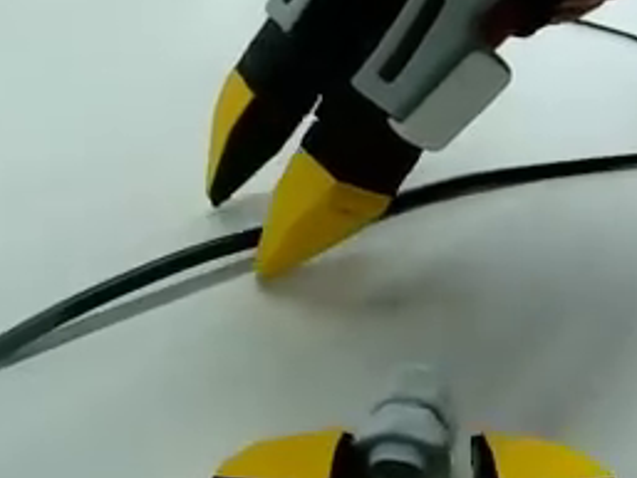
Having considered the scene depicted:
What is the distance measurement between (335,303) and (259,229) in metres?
0.04

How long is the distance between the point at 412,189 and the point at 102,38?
0.26 metres

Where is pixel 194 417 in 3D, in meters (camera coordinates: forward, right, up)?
(0.133, -0.034, -0.048)

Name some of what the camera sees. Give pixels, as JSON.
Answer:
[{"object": "cable gland", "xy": [407, 427]}]

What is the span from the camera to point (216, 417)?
0.439ft

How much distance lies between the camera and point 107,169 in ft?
0.71

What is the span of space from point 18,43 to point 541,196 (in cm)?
37.0

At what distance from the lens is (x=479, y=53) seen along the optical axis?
0.12 m

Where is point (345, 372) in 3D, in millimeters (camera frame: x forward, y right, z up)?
(148, 7, -39)

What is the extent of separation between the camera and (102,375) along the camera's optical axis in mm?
140

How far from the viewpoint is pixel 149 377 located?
14.1 centimetres

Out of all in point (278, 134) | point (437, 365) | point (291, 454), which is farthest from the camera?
point (278, 134)

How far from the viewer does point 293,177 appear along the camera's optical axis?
158 mm

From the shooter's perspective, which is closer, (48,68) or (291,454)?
(291,454)

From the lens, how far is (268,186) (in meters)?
0.22

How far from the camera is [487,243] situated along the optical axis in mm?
197

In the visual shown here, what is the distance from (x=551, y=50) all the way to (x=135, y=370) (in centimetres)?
42.5

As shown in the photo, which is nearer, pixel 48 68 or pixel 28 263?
pixel 28 263
